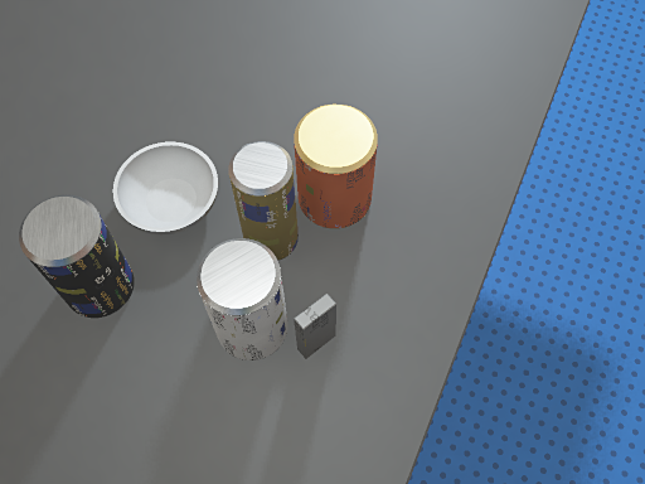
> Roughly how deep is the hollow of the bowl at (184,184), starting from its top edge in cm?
3
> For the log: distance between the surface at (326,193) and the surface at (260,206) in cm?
8
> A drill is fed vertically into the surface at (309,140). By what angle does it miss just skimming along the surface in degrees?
90
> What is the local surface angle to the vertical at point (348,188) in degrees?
0
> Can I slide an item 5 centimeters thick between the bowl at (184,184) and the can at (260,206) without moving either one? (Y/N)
N
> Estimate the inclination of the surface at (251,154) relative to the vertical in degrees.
90
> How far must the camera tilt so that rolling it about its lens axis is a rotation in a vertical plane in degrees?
63
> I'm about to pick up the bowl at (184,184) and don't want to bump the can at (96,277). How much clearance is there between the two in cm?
3
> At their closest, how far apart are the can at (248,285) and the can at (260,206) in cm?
3
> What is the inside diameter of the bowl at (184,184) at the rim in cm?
9
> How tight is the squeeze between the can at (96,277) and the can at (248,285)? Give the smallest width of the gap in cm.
9
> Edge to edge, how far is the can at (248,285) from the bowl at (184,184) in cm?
8
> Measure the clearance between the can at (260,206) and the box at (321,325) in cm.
8
